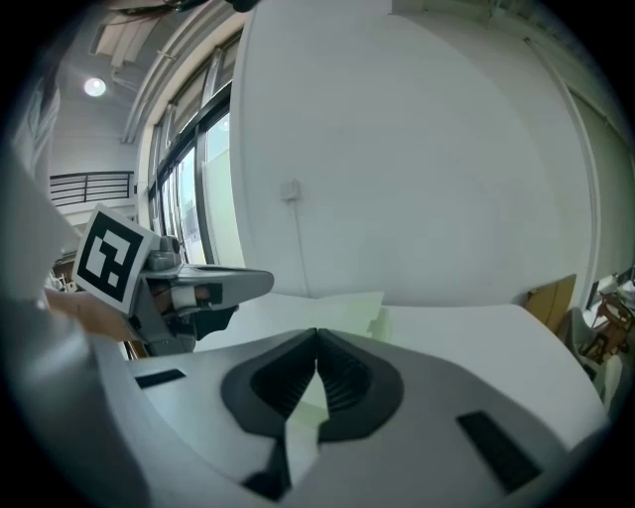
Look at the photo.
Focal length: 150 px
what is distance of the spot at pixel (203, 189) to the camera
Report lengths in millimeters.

1335mm.

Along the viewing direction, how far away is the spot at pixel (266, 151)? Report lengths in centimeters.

64.6cm.

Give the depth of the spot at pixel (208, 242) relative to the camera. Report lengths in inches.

55.9in.

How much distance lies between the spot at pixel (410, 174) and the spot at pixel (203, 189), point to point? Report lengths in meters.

1.892m.

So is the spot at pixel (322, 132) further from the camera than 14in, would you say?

Yes.

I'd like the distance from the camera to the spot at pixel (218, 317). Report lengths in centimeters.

16.0cm.

